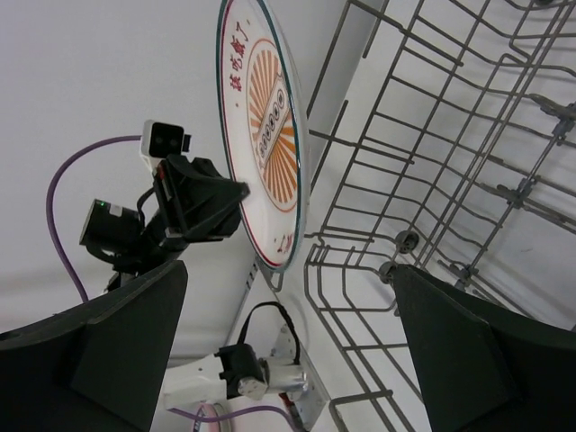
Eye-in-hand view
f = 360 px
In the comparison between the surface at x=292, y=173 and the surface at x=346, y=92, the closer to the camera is the surface at x=292, y=173.
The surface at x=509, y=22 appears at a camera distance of 17.1 in.
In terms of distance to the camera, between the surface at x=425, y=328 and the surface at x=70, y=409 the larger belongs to the surface at x=425, y=328.
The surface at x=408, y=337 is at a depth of 5.2 in.
